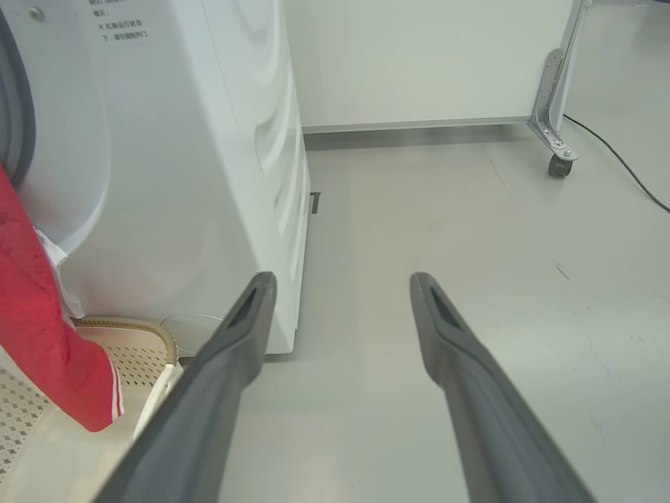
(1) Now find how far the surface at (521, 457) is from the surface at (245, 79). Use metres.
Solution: Around 0.378 m, point to point.
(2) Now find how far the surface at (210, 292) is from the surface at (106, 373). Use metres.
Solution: Around 0.148 m, point to point.
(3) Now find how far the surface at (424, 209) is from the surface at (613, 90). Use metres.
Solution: Around 0.940 m, point to point.
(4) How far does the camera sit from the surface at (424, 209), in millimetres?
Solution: It's 751 mm away.
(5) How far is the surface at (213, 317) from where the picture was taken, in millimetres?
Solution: I'd say 412 mm.
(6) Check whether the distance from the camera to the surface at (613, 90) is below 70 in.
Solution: Yes
